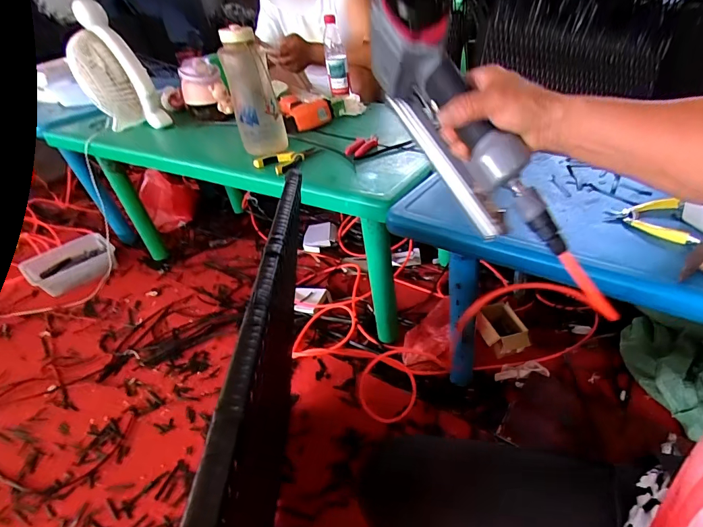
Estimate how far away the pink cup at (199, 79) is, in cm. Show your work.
Edge pixels: (199, 57), (199, 107)
Physical size ~ 14.6 cm
Apparent size = 107 - 57 = 50 px
Focal length ~ 390 px
Depth = focal length * physical size / apparent size = 390 * 14.6 / 50 = 113.9 cm
